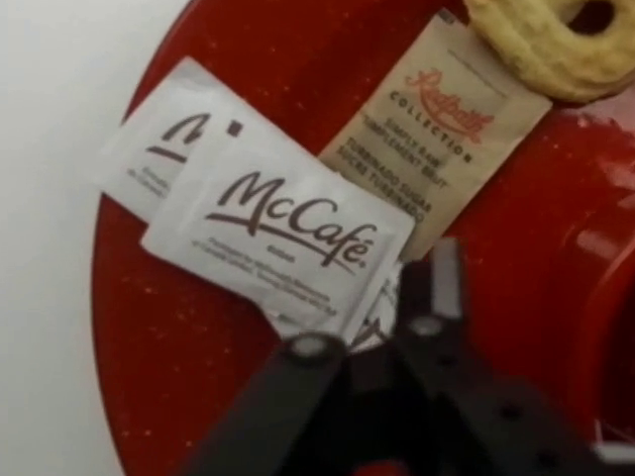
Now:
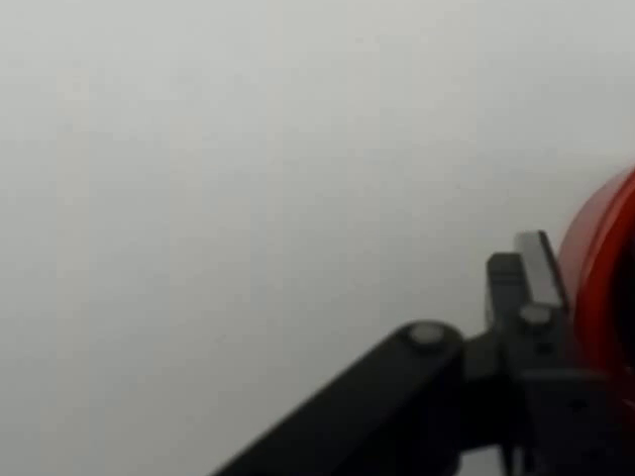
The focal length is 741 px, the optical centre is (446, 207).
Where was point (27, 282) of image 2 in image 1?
out of view
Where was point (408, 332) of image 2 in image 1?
on the gripper
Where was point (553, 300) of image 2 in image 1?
on the gripper
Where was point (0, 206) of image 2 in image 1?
out of view
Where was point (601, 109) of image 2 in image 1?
out of view
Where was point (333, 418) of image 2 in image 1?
on the gripper
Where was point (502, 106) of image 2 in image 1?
out of view
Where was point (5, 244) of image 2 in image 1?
out of view
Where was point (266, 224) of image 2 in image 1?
out of view
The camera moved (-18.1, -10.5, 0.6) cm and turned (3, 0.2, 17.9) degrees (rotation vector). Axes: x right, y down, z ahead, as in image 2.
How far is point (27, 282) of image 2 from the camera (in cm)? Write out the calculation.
In image 1: out of view, so can't triangulate
Estimated depth ≈ 22.8 cm
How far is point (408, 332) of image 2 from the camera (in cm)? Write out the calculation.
In image 1: it moves with the camera, so can't triangulate
Estimated depth ≈ 12.0 cm
